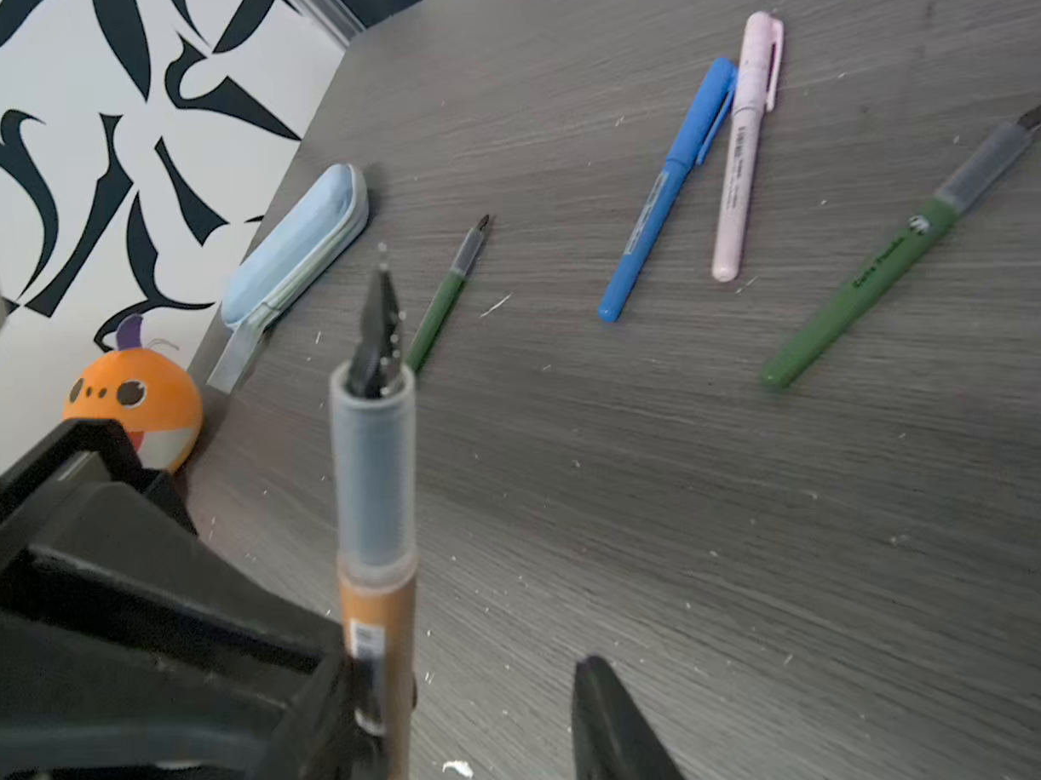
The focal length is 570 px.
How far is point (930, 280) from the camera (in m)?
0.197
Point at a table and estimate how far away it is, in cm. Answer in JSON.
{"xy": [925, 547], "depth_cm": 16.9}
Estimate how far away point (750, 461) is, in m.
0.212
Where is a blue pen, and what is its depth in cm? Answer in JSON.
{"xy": [663, 194], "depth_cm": 28.1}
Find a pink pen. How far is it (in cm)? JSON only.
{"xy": [742, 149], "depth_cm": 25.9}
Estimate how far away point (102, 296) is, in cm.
63.4
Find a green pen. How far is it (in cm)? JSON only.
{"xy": [861, 283], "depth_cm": 20.7}
